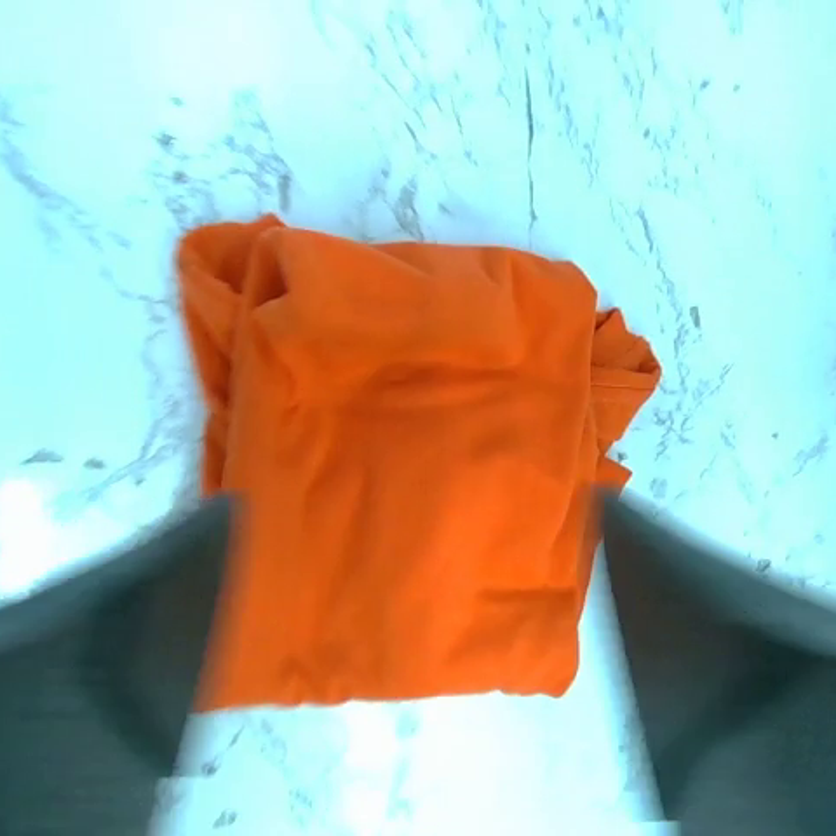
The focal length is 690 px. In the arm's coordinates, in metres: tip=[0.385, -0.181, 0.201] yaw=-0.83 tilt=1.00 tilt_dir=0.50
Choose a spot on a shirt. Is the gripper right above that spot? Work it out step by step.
Shirt: pixel (410, 384)
Going straight down, the gripper lands at: (293, 491)
Offset right in the image: about 0.055 m
Offset up in the image: about 0.050 m
Image right, in the arm's axes = (cos(yaw), sin(yaw)) = (cos(-0.83), sin(-0.83)) = (0.675, -0.738)
Image up, in the arm's axes = (-sin(yaw), cos(yaw)) = (0.738, 0.675)
Move = offset right * image right + offset up * image up = 0.055 * (0.675, -0.738) + 0.050 * (0.738, 0.675) = (0.074, -0.007) m
Target = tip + move = (0.385, -0.181) + (0.074, -0.007) = (0.459, -0.188) m
Length of the move = sqrt(0.074^2 + (-0.007)^2) = 0.074 m
Lined up (within 0.02 m)? 0.074 >= 0.02, so no
